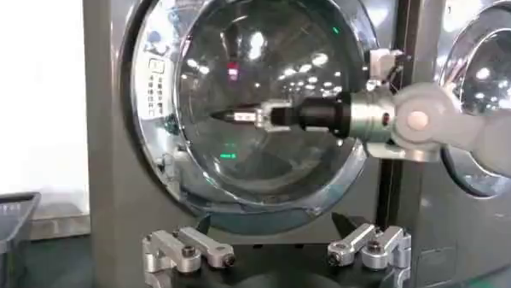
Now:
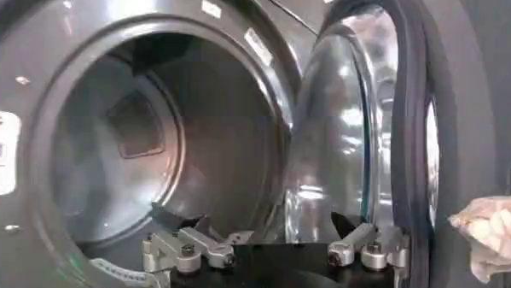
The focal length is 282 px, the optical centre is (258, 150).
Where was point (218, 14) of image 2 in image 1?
out of view
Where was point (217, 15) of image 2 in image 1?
out of view
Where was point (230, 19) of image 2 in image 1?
out of view
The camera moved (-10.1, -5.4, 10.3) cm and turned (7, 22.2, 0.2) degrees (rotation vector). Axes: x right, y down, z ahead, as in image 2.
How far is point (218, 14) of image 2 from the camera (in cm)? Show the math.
Same point in image 1: out of view, so can't triangulate
Depth: about 47.8 cm
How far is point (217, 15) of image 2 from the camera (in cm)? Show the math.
Same point in image 1: out of view, so can't triangulate
Depth: about 47.7 cm
